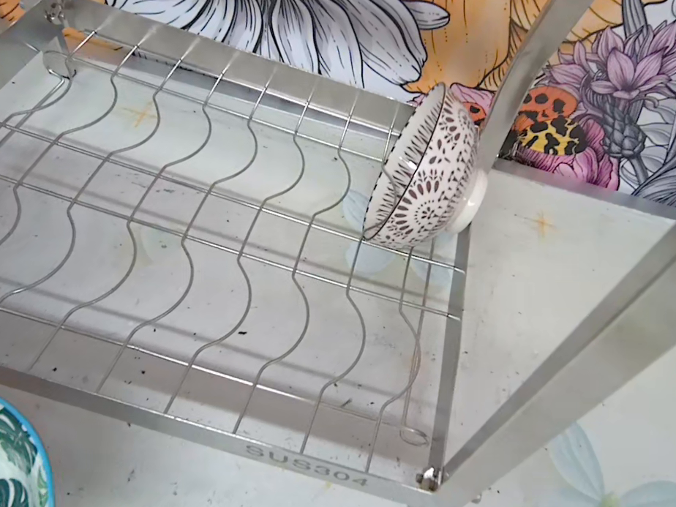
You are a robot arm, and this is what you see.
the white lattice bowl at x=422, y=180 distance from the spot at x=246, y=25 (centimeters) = 28.1
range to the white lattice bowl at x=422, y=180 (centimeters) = 29.6
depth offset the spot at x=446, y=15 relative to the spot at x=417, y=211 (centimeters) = 12.8
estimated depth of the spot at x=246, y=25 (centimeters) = 48.4
